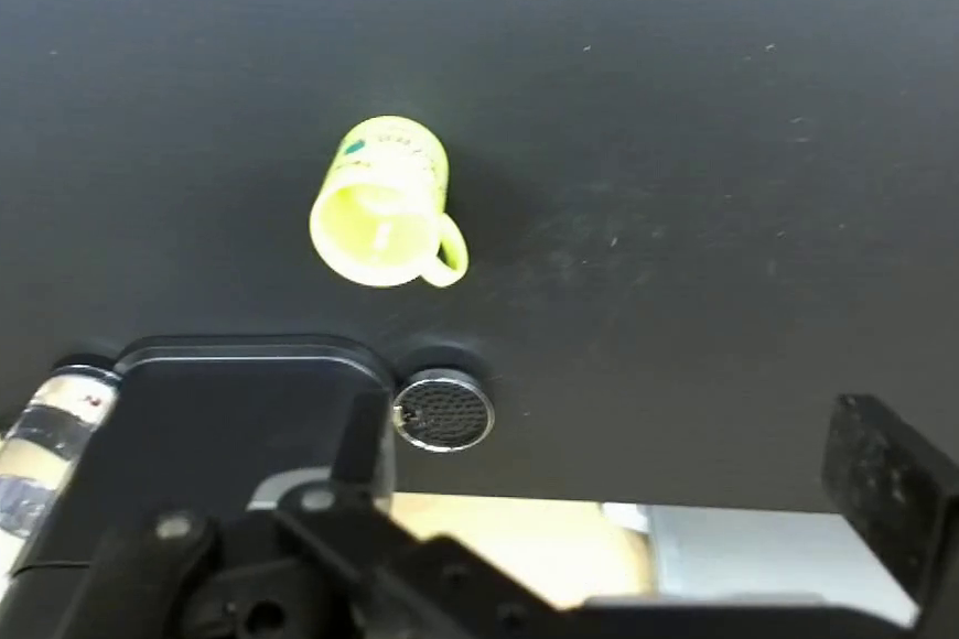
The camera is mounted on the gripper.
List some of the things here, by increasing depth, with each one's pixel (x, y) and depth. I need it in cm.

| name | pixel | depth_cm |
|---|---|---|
| yellow mug | [378, 218] | 59.9 |
| round metal mesh speaker | [437, 410] | 74.2 |

